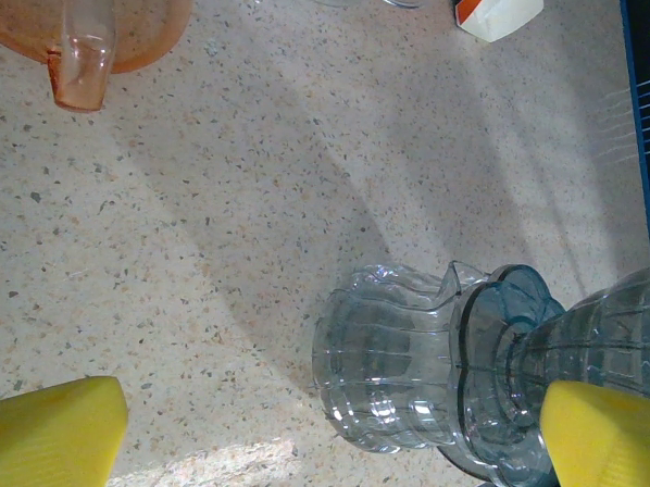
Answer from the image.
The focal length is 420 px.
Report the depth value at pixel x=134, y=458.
18 cm
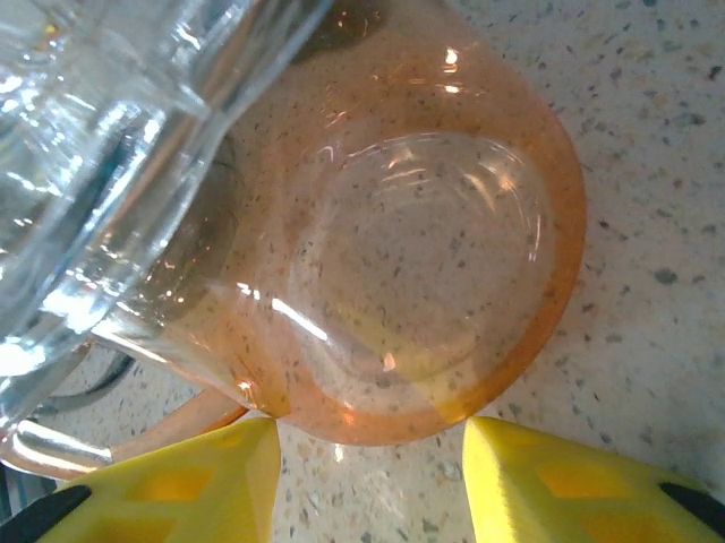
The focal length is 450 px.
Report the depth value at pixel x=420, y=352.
12 cm
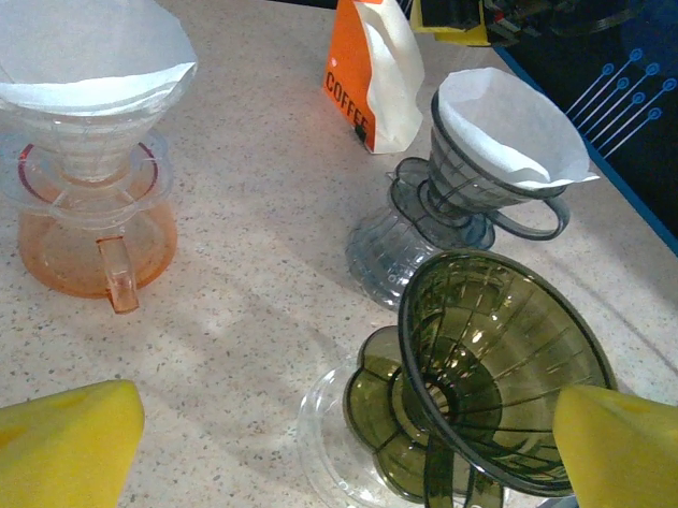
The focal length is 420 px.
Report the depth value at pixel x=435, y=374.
23 cm
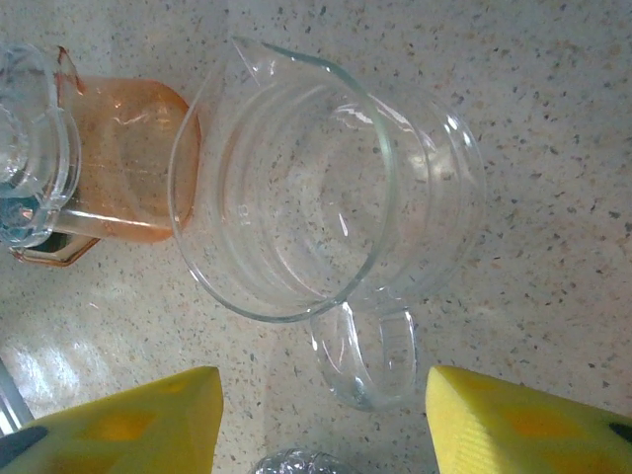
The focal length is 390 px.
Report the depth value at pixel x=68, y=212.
19 cm
